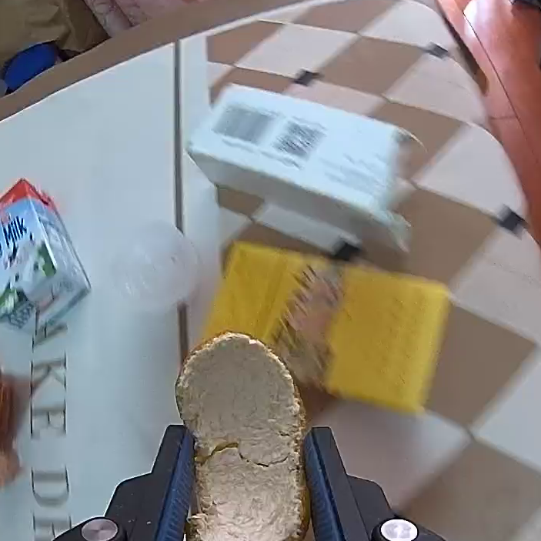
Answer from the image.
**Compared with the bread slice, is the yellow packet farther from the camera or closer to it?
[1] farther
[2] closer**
1

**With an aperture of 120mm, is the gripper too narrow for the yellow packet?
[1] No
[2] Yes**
1

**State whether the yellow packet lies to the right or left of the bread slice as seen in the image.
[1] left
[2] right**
2

